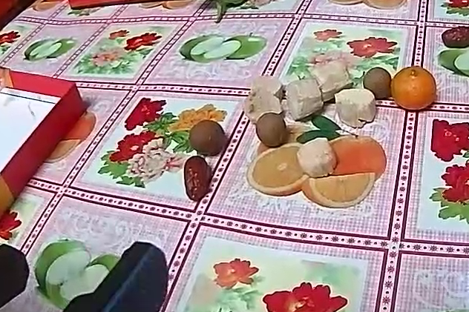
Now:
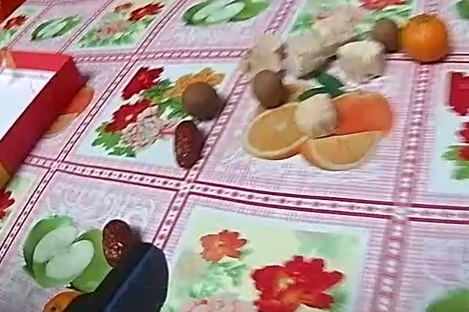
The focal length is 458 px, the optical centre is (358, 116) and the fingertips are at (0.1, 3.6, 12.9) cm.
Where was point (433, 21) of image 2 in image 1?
[422, 74]
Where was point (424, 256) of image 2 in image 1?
[415, 284]
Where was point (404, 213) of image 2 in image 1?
[397, 247]
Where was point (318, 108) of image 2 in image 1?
[319, 151]
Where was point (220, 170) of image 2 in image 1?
[229, 203]
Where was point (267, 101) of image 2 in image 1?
[269, 141]
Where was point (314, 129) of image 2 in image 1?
[315, 170]
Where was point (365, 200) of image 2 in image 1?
[363, 235]
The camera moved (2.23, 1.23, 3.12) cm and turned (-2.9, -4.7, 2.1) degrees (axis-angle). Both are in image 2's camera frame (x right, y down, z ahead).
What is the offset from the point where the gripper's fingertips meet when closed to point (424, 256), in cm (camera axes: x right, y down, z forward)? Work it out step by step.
In image 1: (415, 284)
Lens distortion: large, but it has little effect on this depth
Without the rotation = (415, 284) rotated by (2.9, 4.7, -2.1) degrees = (458, 257)
Disparity in x = 458 - 424 = 34 px
Pixels from centre = 458 - 358 = 100 px
Depth = (focal length * move right - pixels from centre * move ahead) / disparity = (458 * 2.23 - 100 * 3.12) / 34 = (1021.34 - 312) / 34 = 709.34 / 34 = 20.9 cm
Right of the camera: about 3.1 cm
Down from the camera: about 6.6 cm
From the fingertips = (right, down, depth) - fingertips = (3.1, 6.6, 20.9) - (0.1, 3.6, 12.9) = (3.0, 3.0, 8.0) cm
Is that point where the fingertips would close? no
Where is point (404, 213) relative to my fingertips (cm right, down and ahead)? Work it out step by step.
In image 1: (397, 247)
Lens distortion: small
Without the rotation = (397, 247) rotated by (2.9, 4.7, -2.1) degrees = (439, 221)
Disparity in x = 439 - 404 = 35 px
Pixels from centre = 439 - 358 = 81 px
Depth = (focal length * move right - pixels from centre * move ahead) / disparity = (458 * 2.23 - 81 * 3.12) / 35 = (1021.34 - 252.72) / 35 = 768.62 / 35 = 22.0 cm
Right of the camera = (x - centre x) * depth / focal length = (404 - 358) * 22.0 / 458 = 2.2 cm
Down from the camera = (y - centre y) * depth / focal length = (213 - 116) * 22.0 / 458 = 4.7 cm
From the fingertips = (right, down, depth) - fingertips = (2.2, 4.7, 22.0) - (0.1, 3.6, 12.9) = (2.1, 1.1, 9.1) cm
Is that point where the fingertips would close? no
